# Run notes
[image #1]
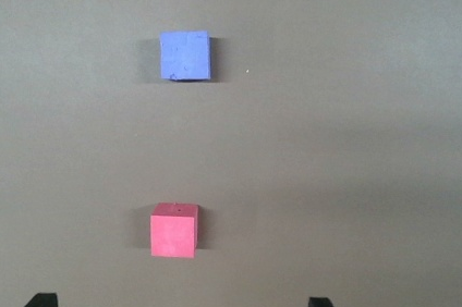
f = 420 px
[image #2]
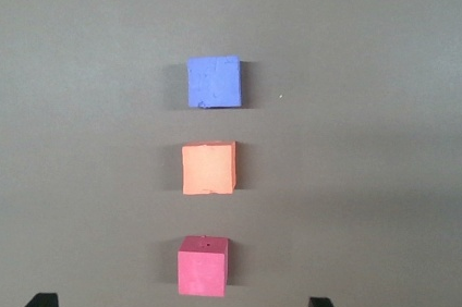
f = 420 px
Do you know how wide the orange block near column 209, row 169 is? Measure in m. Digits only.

0.066

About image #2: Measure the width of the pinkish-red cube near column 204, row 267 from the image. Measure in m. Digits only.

0.064

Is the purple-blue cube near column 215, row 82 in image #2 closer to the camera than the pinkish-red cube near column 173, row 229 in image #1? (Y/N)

Y

